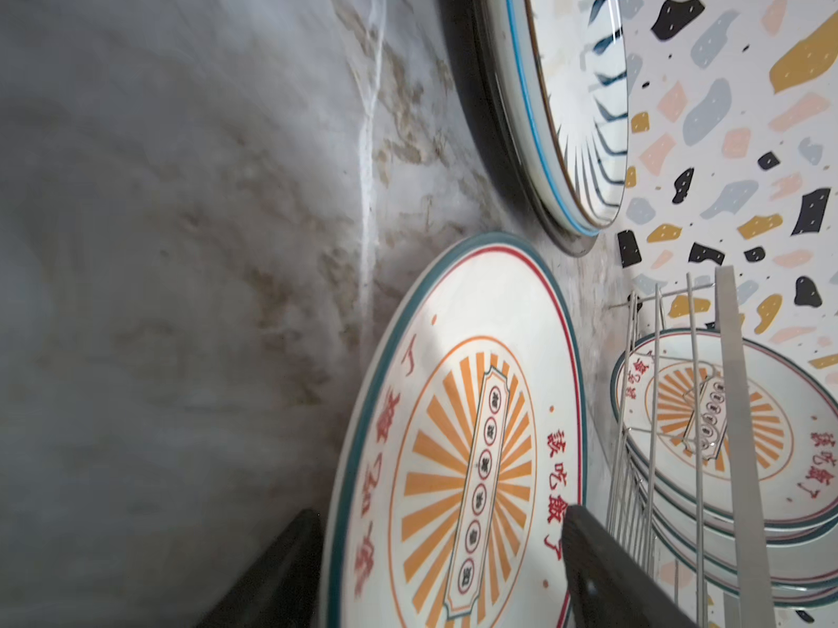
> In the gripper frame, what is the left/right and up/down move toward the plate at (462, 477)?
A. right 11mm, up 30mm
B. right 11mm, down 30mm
B.
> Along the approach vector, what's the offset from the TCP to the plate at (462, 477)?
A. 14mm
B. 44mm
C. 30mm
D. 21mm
B.
